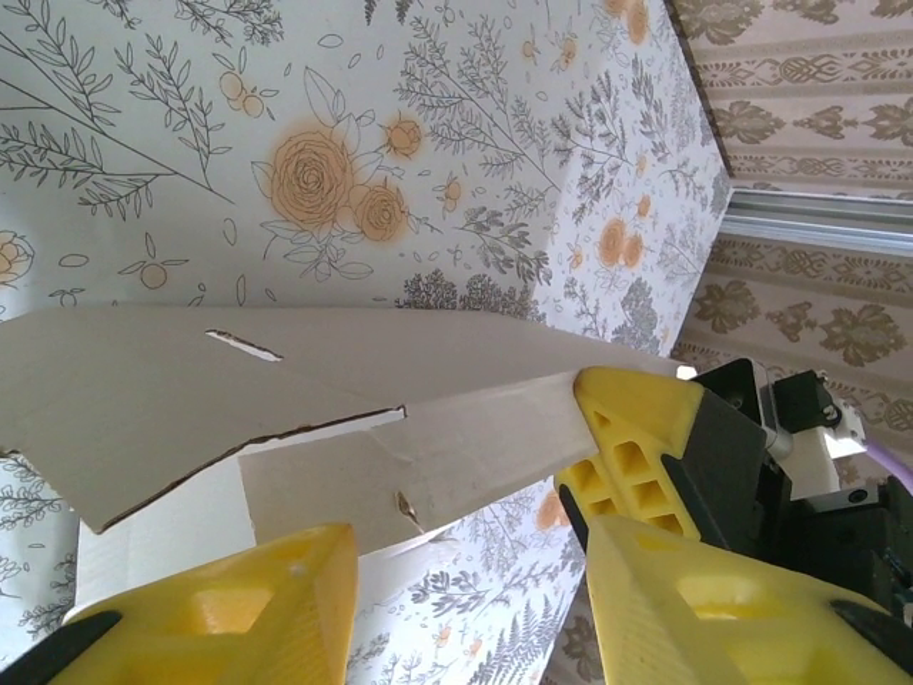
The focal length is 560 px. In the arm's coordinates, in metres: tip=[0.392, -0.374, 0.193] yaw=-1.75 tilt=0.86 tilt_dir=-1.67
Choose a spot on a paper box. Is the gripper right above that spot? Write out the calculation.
Paper box: at (220, 431)
Going straight down, the gripper lands at: (342, 469)
Gap right in the image ≈ -0.016 m
Gap up in the image ≈ 0.010 m
Image right, in the arm's axes = (cos(yaw), sin(yaw)) = (cos(-1.75), sin(-1.75)) = (-0.178, -0.984)
Image up, in the arm's axes = (-sin(yaw), cos(yaw)) = (0.984, -0.178)
Move = gap right × image right + gap up × image up = -0.016 × (-0.178, -0.984) + 0.010 × (0.984, -0.178) = (0.013, 0.014) m
Target = tip + move = (0.392, -0.374) + (0.013, 0.014) = (0.405, -0.360) m
Length of the move = √(0.013² + 0.014²) = 0.019 m
Lined up (within 0.02 m)? 0.019 < 0.02, so yes
